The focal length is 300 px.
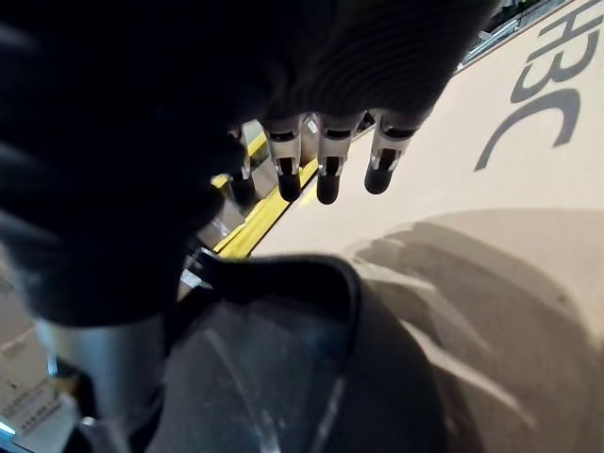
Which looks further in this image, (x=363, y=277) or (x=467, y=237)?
(x=363, y=277)

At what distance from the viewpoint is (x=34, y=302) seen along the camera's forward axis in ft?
0.267

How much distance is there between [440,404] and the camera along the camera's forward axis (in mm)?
93

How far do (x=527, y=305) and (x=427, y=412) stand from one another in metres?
0.053

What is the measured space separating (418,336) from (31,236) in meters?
0.133

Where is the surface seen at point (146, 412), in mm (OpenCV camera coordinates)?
(-56, 68, 119)

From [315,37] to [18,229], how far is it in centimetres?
8.0

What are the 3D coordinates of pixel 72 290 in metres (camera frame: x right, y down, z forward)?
(-0.058, 0.013, 0.081)

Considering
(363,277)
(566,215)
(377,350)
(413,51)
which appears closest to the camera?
(413,51)

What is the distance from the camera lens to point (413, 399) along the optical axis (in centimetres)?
8.8

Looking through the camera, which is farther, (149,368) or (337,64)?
(149,368)

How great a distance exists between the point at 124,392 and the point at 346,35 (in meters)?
0.128

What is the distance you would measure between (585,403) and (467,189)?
0.116 m

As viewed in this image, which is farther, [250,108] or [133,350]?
[133,350]

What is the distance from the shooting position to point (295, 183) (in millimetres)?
191

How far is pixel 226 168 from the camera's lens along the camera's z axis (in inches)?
3.33

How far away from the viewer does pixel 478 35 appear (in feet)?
0.227

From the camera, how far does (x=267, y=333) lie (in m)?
0.184

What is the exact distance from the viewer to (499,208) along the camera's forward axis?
0.140 meters

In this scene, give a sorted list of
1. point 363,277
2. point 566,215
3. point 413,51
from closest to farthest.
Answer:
point 413,51, point 566,215, point 363,277

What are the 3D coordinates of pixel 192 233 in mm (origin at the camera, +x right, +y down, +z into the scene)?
(-28, -2, 88)

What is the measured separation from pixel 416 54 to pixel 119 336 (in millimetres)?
112

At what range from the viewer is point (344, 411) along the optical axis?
0.089 metres
